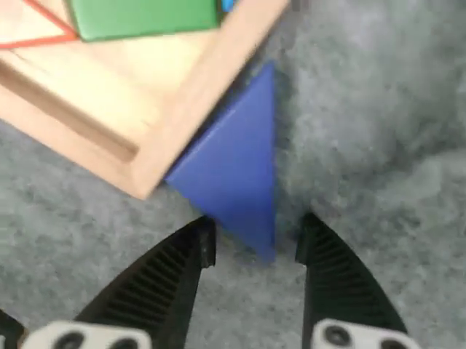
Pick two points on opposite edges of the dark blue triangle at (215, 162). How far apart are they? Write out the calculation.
Actual span: about 3.0 cm
Edges: (177, 162), (273, 162)
Span in the image = 273 - 177 = 96 px
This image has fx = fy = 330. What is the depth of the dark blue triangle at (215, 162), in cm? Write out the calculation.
Distance from the camera = focal length * actual span / span in the image = 330 * 3.0 / 96 = 10.3 cm
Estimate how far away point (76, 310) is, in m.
0.135
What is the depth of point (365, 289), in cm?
8.9
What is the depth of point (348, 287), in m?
0.090
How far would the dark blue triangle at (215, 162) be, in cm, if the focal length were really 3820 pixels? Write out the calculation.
Distance from the camera = focal length * actual span / span in the image = 3820 * 3.0 / 96 = 119.4 cm
